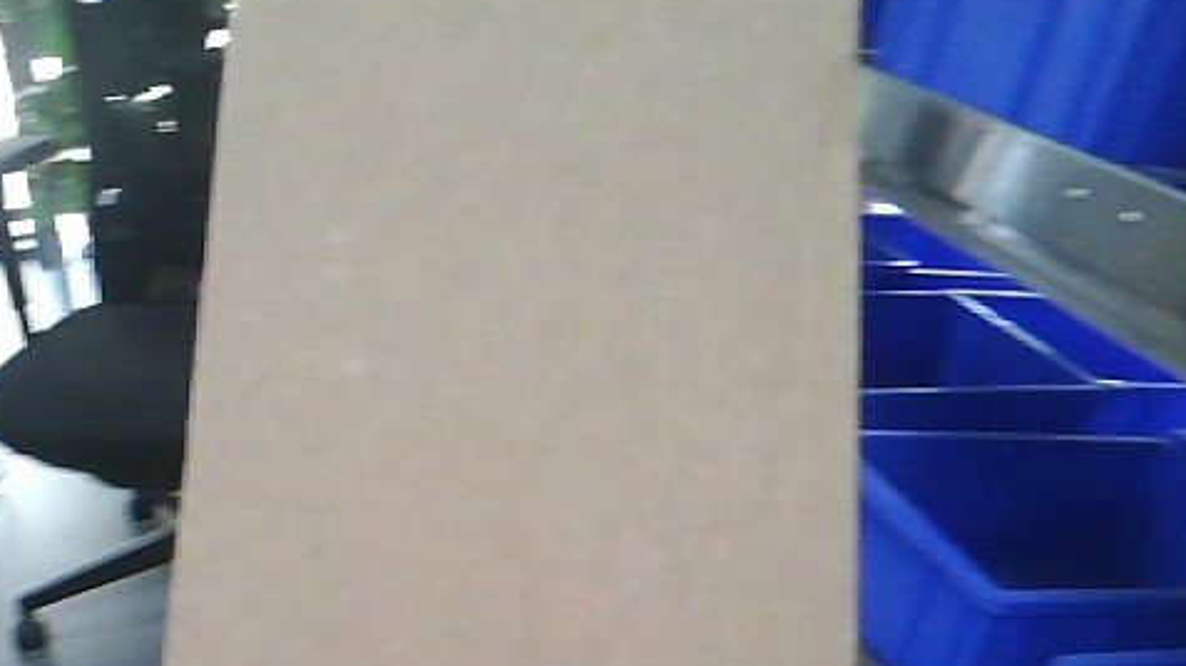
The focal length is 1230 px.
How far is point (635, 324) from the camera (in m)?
0.084
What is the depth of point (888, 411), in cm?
139.4
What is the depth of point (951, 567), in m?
1.122
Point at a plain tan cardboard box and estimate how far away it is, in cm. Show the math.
Pixel: (510, 441)
Opposite edges: (183, 537), (854, 541)
Apparent size = sqrt((854 - 183)^2 + (541 - 537)^2) = 671 px
Real size: about 4.5 cm
Distance = focal length * real size / apparent size = 1230 * 4.5 / 671 = 8.2 cm
